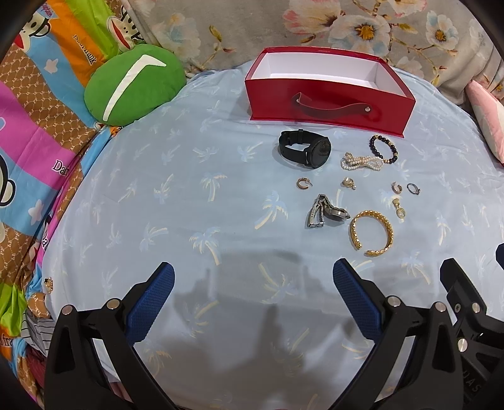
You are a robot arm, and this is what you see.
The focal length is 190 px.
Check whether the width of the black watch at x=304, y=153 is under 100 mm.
Yes.
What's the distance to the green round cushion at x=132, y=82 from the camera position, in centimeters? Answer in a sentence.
The estimated depth of the green round cushion at x=132, y=82 from the camera is 43.5 cm.
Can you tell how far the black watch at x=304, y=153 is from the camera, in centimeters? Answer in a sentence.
In camera coordinates, the black watch at x=304, y=153 has a depth of 25.1 cm.
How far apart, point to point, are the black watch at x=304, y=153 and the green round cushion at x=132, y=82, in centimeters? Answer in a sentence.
The green round cushion at x=132, y=82 lies at a distance from the black watch at x=304, y=153 of about 57.9 cm.
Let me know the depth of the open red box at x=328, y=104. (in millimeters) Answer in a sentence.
The depth of the open red box at x=328, y=104 is 296 mm.
